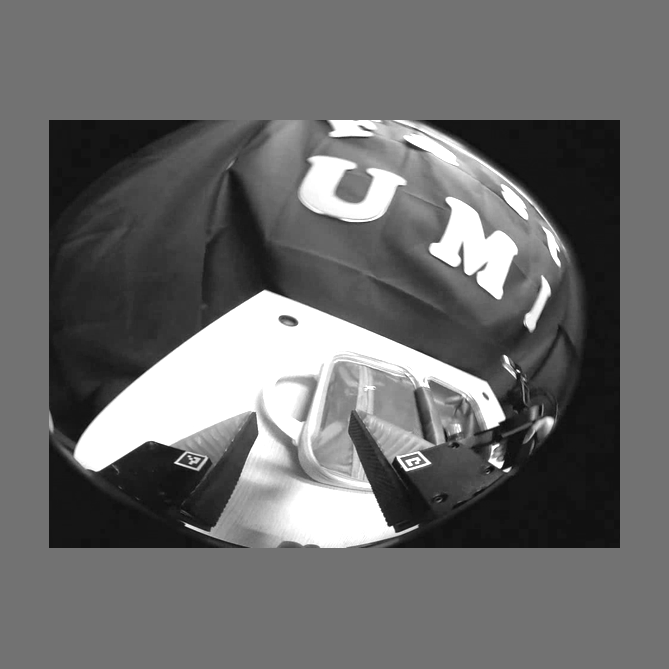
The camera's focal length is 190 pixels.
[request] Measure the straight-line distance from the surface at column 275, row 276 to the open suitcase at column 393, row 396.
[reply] Approx. 20.0 in
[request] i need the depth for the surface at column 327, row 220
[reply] Approx. 17.8 in
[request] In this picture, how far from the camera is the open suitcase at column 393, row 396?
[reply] Approx. 12.4 in
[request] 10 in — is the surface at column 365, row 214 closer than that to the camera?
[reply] No
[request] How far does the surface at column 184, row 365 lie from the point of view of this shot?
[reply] Approx. 9.2 in
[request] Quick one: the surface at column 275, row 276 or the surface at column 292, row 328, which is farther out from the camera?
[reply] The surface at column 275, row 276
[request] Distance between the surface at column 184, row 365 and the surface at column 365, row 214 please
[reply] Approx. 23.5 in
